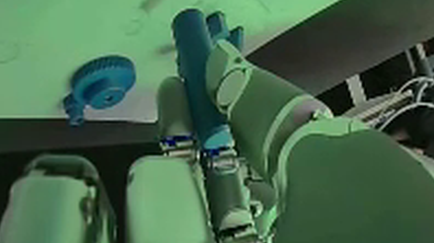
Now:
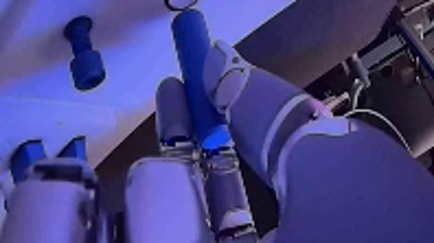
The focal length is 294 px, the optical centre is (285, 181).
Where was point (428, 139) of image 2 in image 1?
out of view
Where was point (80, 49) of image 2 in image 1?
out of view
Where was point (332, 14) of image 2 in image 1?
out of view
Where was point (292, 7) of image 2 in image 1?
out of view
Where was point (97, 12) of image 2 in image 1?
out of view
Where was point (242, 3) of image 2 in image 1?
out of view
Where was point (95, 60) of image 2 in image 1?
out of view
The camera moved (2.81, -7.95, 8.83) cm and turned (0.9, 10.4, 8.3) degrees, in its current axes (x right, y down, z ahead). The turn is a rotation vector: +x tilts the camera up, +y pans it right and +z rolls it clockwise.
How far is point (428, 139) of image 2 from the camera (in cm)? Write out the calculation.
Same point in image 1: out of view, so can't triangulate
Depth by eye ≈ 142.9 cm
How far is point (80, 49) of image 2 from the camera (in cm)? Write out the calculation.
Same point in image 1: out of view, so can't triangulate
Depth by eye ≈ 9.4 cm
